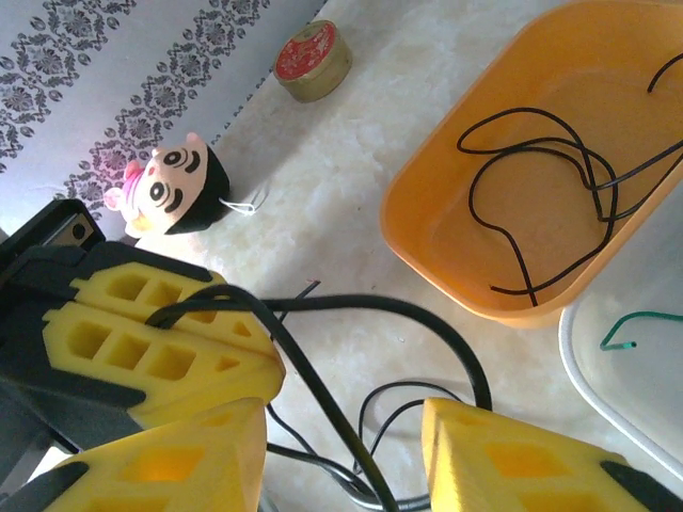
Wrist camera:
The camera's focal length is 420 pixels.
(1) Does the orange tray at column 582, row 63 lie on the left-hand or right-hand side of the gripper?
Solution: Right, as far as I can tell.
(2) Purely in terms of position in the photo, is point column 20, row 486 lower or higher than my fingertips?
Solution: Point column 20, row 486 is lower in the photo.
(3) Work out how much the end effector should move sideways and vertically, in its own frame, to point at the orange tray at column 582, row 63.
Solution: It's 20.0 cm right and 7.0 cm up.
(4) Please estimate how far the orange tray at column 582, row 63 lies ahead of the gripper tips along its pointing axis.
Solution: It's 31.1 cm.
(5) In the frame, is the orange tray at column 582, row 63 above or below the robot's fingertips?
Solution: In the frame, the orange tray at column 582, row 63 is above the robot's fingertips.
